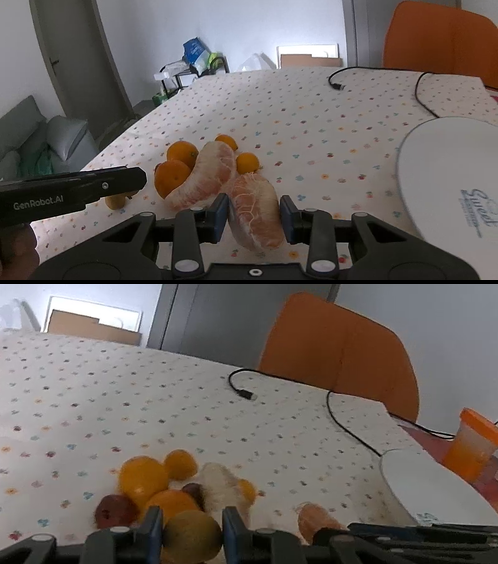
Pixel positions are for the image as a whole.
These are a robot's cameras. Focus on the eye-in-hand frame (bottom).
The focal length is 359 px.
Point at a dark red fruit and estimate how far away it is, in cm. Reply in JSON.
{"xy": [115, 512], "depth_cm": 21.2}
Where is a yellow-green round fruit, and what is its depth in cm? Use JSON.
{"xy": [192, 537], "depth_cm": 12.8}
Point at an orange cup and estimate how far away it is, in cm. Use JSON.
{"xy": [478, 443], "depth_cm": 45.7}
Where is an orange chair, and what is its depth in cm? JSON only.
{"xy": [339, 349], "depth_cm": 82.3}
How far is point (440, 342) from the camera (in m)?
1.031
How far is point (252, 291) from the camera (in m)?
1.660
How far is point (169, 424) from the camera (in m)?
0.361
